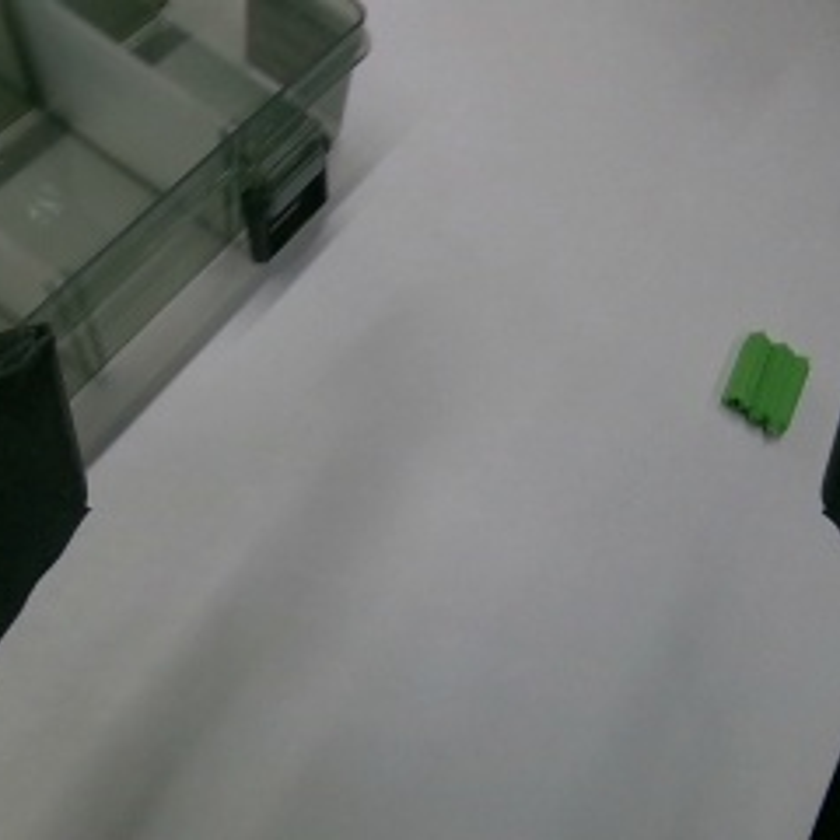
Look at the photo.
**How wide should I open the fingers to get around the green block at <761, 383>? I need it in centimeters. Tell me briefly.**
The physical width of the green block at <761, 383> comes out to 2.0 centimeters.

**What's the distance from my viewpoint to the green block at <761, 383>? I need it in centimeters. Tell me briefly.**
The green block at <761, 383> lies at roughly 20.6 centimeters from the camera.

